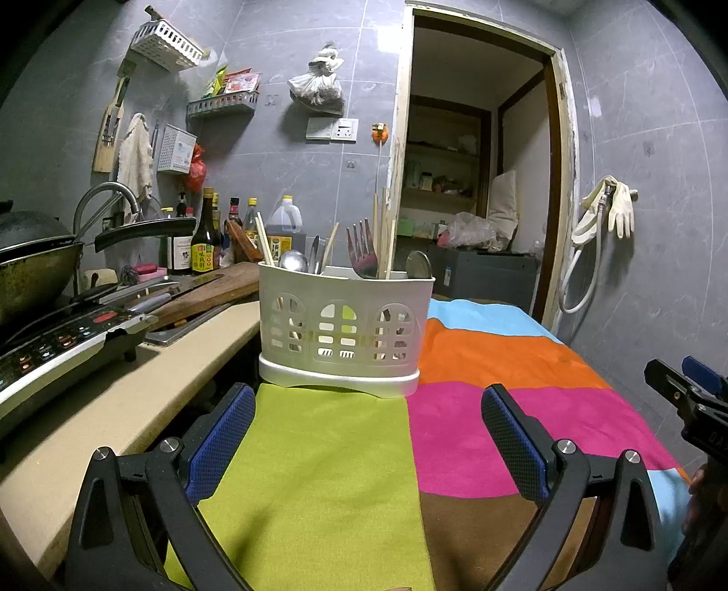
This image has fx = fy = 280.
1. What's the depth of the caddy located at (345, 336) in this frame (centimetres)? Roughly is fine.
27 centimetres
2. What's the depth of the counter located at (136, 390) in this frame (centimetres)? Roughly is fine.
21 centimetres
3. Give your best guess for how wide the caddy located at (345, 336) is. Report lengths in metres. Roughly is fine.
0.18 metres
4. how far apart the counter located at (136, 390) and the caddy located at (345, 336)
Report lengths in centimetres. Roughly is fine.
23 centimetres
